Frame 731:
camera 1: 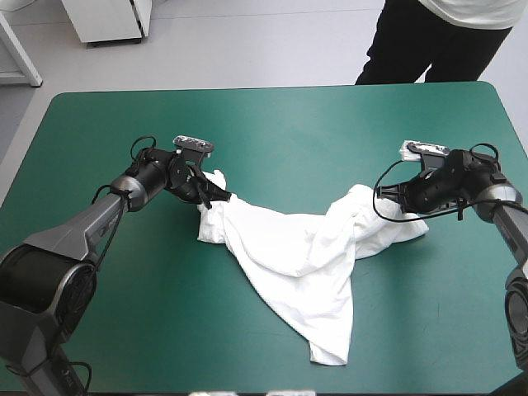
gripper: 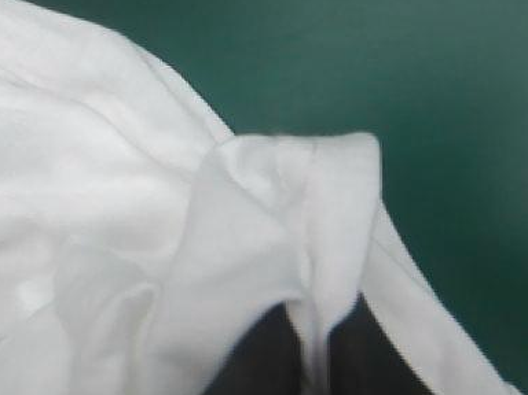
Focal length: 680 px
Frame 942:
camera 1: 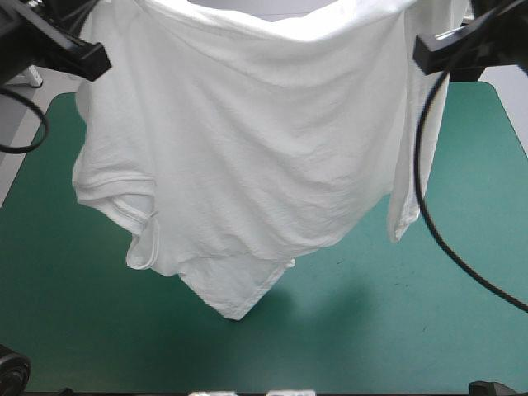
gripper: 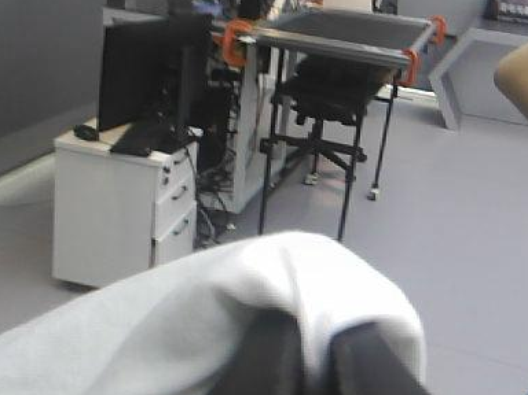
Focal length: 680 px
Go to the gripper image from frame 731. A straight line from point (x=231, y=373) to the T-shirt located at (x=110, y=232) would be 7.1 cm long.
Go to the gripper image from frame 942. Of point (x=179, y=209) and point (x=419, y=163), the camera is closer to point (x=179, y=209).
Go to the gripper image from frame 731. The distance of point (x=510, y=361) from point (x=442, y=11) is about 8.1 cm.
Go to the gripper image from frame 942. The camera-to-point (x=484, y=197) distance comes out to 382.7 cm.
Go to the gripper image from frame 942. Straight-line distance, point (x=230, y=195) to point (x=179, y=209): 58.6 cm.
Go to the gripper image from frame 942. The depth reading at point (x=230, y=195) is 314.7 cm.
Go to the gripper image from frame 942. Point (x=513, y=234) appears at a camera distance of 340.5 cm.
